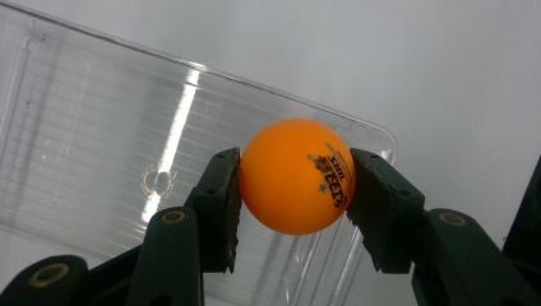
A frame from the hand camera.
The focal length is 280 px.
closer one (the surface at (401, 143), the ball at (295, 176)): The ball at (295, 176)
the surface at (36, 193) depth: 0.22m
range to the surface at (186, 93): 0.20m
3D distance between the ball at (295, 176) and the surface at (401, 143): 0.16m
farther of the surface at (444, 230) and the surface at (114, 13): The surface at (114, 13)
